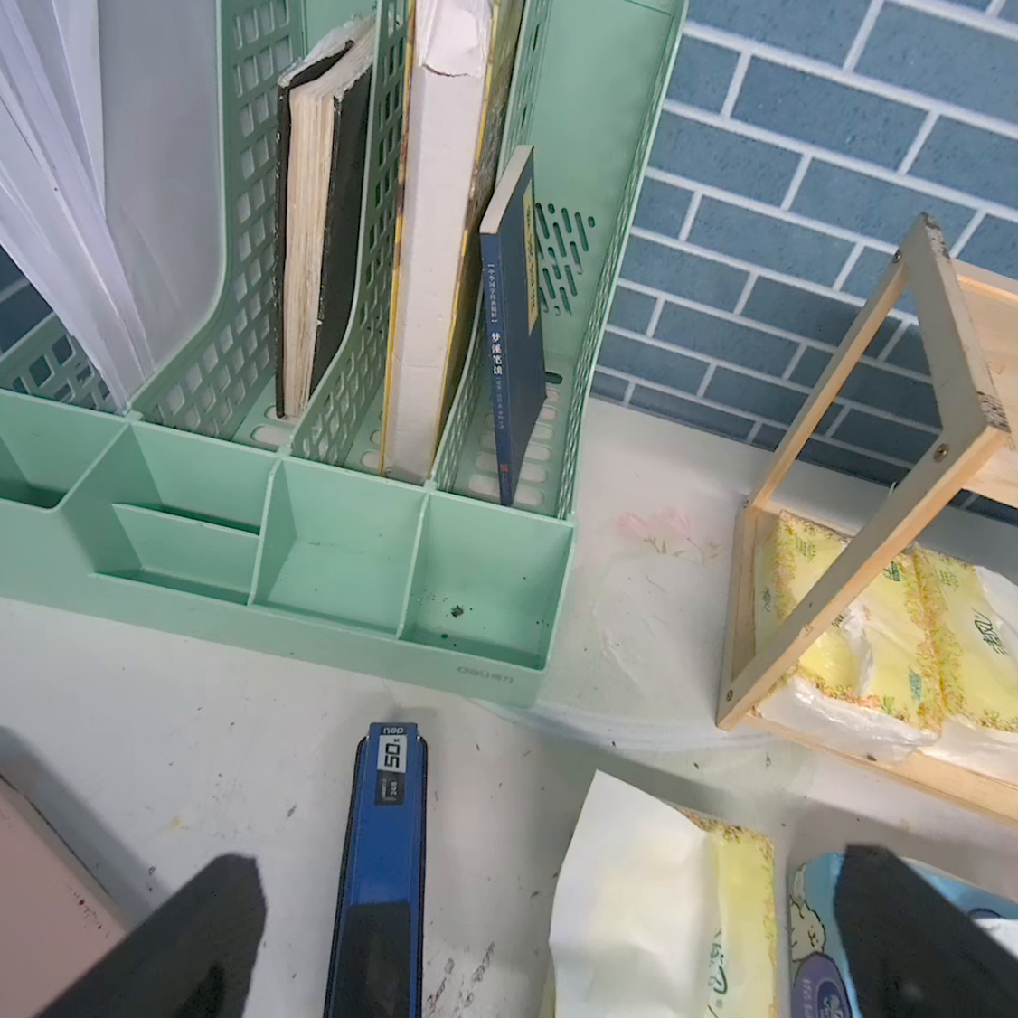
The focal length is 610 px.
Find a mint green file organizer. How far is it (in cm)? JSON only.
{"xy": [136, 514], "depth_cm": 32.4}
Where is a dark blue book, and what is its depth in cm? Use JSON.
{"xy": [504, 232], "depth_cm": 33.4}
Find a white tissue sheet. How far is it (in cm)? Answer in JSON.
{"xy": [636, 888], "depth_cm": 26.9}
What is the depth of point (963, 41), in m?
0.36
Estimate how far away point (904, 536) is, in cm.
24.8
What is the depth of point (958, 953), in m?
0.07
